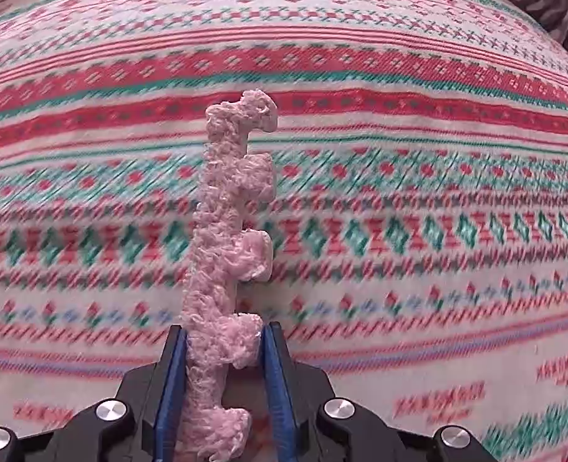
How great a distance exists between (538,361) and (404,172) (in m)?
0.103

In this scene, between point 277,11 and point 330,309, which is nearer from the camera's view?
point 330,309

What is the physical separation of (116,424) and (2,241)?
11.3 cm

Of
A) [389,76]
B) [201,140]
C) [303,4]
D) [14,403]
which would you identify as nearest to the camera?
[14,403]

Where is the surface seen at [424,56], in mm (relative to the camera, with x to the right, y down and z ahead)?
(84, -99, 194)

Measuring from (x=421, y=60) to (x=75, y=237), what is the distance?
19.7 cm

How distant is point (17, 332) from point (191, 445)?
0.081m

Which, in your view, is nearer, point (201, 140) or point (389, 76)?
point (201, 140)

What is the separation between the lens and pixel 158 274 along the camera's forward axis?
13.4cm

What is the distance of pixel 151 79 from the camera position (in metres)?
0.172

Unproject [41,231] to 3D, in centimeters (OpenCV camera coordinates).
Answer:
(-9.9, -0.1, 13.5)

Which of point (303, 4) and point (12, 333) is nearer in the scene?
point (12, 333)

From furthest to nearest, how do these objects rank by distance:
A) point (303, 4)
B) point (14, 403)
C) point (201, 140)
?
point (303, 4) > point (201, 140) > point (14, 403)

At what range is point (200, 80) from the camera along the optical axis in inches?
6.81

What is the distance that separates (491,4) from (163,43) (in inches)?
11.17

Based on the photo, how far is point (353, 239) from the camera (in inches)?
5.83

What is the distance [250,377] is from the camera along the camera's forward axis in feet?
0.397

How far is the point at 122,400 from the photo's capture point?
0.239ft

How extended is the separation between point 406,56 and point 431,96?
28 millimetres

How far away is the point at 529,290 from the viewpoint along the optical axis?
0.146m

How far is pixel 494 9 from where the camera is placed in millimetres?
257

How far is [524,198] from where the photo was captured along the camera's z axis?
16.6 cm

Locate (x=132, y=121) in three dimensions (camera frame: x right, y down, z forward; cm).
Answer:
(-6.9, -5.2, 16.3)
